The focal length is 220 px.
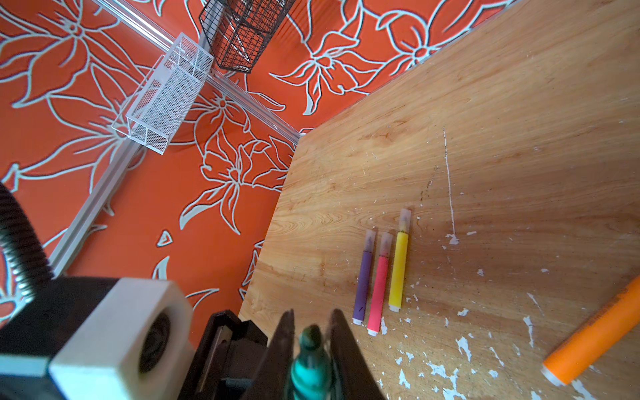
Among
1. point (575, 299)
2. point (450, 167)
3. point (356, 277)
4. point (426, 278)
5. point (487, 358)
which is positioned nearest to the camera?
point (575, 299)

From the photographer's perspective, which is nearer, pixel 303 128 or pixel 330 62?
pixel 330 62

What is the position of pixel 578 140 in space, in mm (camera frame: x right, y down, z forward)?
(267, -50, 225)

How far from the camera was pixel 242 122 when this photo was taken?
782 millimetres

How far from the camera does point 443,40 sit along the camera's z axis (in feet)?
1.493

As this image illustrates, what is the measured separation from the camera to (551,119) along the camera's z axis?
0.250 m

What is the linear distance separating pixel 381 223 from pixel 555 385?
234 mm

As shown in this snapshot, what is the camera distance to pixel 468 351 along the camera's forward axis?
0.224 metres

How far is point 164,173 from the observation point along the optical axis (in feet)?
2.056

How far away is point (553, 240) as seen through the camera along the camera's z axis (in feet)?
0.686

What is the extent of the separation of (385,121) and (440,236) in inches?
10.89

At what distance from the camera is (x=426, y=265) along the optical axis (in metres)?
0.291

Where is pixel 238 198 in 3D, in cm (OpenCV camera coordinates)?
(-24.5, 1.4, 74.0)

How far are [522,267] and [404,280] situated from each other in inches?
4.94

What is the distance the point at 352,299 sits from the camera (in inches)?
14.10

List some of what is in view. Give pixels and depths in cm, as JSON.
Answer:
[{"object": "yellow marker pen", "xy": [398, 266], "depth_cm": 30.9}, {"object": "purple marker pen", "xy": [363, 277], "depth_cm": 34.7}]

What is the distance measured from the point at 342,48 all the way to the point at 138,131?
54.1cm

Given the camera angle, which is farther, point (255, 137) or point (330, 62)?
point (255, 137)
